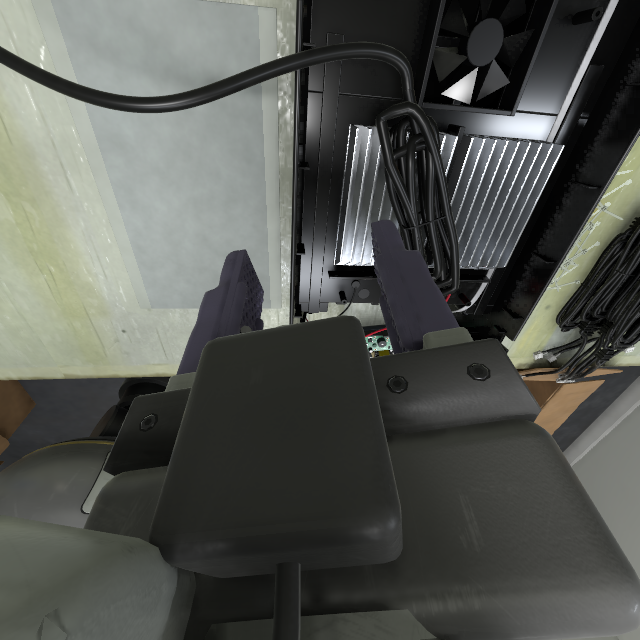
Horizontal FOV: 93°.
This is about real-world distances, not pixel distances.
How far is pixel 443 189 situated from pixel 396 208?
0.104ft

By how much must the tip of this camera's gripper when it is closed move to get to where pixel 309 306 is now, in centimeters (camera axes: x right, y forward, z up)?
(-0.7, 14.4, -1.8)

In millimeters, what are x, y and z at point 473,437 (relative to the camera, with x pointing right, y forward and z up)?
(29, 57, -22)

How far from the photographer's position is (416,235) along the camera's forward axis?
0.220 m

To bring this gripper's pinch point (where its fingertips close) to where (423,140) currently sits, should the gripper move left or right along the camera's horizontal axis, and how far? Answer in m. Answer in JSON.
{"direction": "right", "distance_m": 0.067}

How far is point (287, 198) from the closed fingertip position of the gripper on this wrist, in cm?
19.4

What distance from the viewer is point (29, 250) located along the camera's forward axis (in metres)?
0.330

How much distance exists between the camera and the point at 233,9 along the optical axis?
233 mm

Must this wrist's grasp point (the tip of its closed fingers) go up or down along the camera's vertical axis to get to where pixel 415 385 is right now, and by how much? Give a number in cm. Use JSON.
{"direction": "down", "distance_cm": 4.5}

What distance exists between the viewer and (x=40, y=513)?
38.8cm

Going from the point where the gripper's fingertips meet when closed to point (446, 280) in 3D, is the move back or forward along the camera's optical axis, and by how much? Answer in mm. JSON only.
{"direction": "forward", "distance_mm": 97}

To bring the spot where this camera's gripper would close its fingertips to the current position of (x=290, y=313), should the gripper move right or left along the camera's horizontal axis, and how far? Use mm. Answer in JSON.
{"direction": "left", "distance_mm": 22}

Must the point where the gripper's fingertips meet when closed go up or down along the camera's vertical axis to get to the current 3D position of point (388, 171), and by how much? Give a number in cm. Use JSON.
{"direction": "up", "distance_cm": 6.4}

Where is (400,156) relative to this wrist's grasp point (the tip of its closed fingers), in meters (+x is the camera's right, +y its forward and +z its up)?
(0.054, 0.036, 0.072)

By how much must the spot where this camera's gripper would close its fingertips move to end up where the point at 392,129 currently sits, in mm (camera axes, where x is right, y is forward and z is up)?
(49, 35, 88)

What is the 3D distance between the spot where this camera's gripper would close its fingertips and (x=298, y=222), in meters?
0.082

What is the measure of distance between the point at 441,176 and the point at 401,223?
3.9cm

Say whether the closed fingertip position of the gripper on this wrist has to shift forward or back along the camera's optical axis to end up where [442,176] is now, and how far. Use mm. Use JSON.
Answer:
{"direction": "forward", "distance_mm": 41}

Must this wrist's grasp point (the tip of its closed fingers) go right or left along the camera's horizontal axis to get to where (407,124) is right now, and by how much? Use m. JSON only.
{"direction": "right", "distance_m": 0.057}

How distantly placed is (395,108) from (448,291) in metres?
0.143
